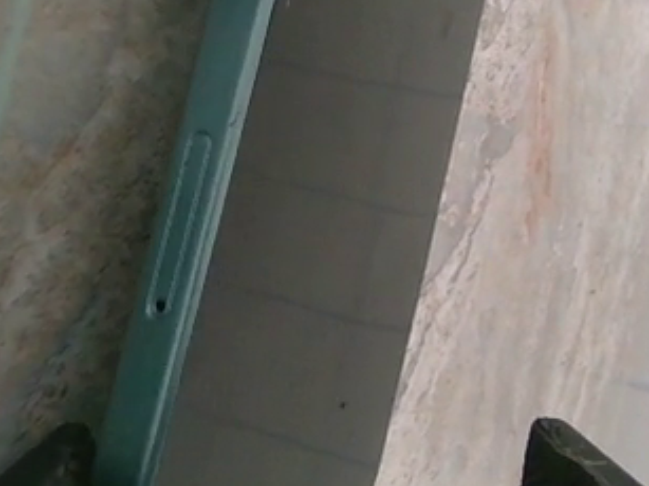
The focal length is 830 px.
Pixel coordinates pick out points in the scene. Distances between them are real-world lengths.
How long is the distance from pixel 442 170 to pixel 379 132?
29 mm

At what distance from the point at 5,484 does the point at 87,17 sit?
0.048 metres

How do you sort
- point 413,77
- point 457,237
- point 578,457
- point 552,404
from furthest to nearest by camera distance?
point 552,404 → point 457,237 → point 413,77 → point 578,457

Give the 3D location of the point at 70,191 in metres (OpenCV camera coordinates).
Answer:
(-0.028, -0.006, 0.090)

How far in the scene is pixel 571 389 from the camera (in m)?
0.289

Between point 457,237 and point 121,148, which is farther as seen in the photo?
point 457,237

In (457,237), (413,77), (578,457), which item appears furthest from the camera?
(457,237)

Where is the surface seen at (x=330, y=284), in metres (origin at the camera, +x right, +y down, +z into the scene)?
(0.001, 0.006, 0.136)

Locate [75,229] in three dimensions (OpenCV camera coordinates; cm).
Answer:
(-2.8, -0.2, 9.2)

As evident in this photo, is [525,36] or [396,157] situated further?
[525,36]

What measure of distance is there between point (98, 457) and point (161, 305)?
0.018 meters

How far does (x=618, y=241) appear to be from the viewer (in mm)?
310

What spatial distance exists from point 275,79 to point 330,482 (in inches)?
2.85

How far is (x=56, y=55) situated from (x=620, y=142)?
24.3 centimetres

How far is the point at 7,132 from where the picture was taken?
8.2 cm

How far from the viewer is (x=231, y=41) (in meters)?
0.093

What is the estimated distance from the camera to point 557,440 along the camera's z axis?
87mm

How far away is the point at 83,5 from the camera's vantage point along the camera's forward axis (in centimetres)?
8.6

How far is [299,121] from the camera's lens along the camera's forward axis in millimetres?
121

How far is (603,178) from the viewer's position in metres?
0.277

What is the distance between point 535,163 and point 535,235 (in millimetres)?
21

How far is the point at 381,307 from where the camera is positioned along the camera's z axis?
15.4 cm

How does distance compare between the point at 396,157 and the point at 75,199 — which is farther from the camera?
the point at 396,157
